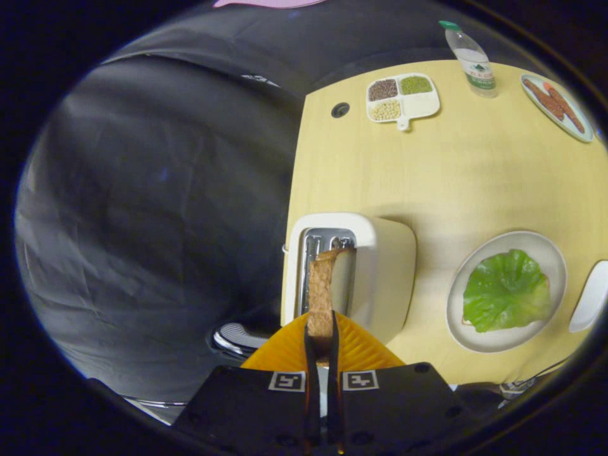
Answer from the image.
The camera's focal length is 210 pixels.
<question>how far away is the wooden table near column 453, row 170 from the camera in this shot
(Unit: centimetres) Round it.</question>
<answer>27 cm</answer>
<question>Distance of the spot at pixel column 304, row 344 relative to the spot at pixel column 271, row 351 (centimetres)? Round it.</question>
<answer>2 cm</answer>
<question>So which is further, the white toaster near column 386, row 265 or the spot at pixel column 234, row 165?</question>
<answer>The spot at pixel column 234, row 165</answer>
